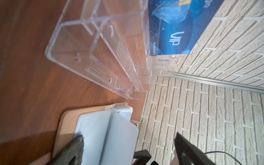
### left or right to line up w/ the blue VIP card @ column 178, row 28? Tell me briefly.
Should be right.

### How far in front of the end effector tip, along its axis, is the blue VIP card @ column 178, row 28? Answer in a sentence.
It's 4.4 centimetres.

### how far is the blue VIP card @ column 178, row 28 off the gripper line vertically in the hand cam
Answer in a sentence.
The blue VIP card @ column 178, row 28 is 9.3 centimetres up.

